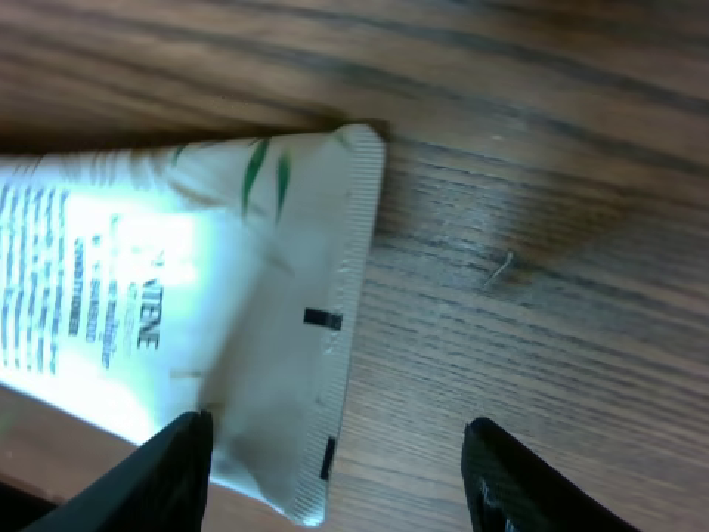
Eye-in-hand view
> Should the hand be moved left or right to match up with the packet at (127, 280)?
Looks like left.
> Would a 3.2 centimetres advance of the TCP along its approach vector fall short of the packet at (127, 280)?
nope
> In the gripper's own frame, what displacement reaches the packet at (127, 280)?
Shift 4.3 centimetres left, 2.7 centimetres up and 1.5 centimetres forward.
